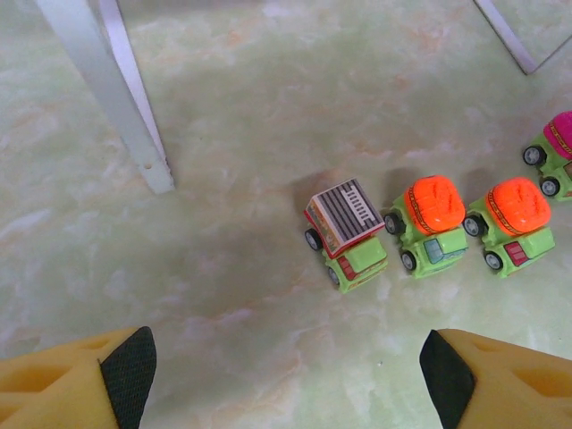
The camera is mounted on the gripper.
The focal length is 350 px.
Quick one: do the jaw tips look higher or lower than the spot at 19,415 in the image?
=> higher
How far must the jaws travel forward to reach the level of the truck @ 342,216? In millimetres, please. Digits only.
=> 79
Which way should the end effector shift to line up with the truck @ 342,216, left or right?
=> right
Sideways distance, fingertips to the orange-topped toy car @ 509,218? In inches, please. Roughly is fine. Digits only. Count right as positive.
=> 5
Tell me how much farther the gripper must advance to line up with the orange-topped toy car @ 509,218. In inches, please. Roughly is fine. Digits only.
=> 4
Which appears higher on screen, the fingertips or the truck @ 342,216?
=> the truck @ 342,216
